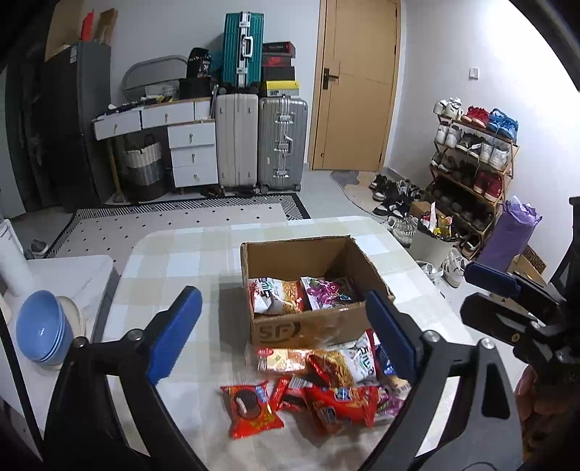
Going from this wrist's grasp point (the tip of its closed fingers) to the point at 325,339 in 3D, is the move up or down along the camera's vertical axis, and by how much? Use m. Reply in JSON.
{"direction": "down", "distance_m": 0.147}

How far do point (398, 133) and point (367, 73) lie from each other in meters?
0.97

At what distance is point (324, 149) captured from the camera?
254.8 cm

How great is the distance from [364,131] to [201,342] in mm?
2838

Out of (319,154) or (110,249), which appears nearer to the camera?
(110,249)

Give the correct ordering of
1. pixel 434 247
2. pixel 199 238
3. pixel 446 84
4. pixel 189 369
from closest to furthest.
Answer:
pixel 189 369, pixel 199 238, pixel 434 247, pixel 446 84

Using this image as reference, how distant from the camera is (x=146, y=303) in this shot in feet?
1.23

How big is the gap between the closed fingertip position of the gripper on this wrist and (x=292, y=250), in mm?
314

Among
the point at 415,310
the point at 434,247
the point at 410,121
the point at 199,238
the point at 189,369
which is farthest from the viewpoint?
the point at 410,121

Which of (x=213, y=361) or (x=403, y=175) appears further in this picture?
(x=403, y=175)

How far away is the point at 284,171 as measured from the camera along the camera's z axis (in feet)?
6.52

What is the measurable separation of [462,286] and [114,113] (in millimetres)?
2969

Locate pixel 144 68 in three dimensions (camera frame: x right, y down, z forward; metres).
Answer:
(-1.313, -1.466, 1.307)

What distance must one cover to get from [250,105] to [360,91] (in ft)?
4.81

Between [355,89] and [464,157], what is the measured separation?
4.797 feet

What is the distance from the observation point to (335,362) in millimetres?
270

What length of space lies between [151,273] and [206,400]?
32.6cm

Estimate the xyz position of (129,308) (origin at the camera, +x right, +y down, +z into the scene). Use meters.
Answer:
(-0.330, 0.167, 0.355)

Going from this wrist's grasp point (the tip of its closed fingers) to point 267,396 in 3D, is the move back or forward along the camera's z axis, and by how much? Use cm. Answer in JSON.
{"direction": "forward", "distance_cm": 11.7}

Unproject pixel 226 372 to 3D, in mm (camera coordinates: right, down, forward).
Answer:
(-98, 229, 291)

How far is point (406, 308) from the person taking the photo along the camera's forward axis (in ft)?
1.34

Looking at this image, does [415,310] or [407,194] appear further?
[407,194]

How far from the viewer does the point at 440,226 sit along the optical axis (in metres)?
1.11

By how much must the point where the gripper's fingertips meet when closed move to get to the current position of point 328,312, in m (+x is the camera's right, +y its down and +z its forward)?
(0.059, 0.086, 0.170)

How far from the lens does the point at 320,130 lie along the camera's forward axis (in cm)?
239.7

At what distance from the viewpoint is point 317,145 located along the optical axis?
98.64 inches

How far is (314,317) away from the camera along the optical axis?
301 millimetres
